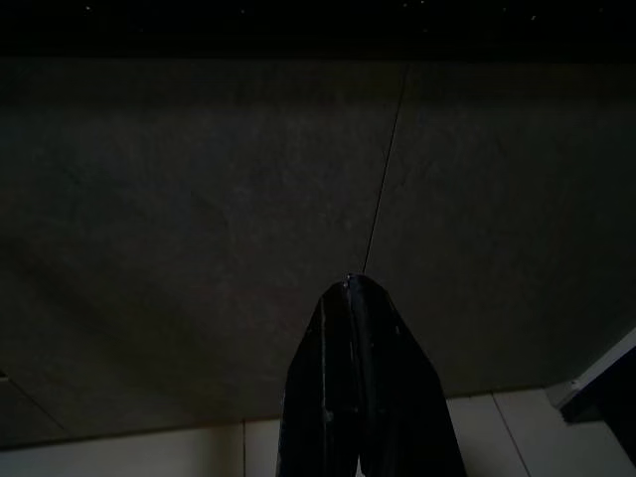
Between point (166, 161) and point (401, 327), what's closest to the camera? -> point (401, 327)
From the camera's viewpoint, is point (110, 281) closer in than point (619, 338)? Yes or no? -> yes
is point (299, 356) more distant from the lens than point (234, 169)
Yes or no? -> no
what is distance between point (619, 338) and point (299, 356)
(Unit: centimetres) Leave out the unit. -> 86.9
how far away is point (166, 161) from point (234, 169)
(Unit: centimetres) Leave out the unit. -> 5.6
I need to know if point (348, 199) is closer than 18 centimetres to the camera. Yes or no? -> no
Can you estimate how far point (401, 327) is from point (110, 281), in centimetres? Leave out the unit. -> 41.9
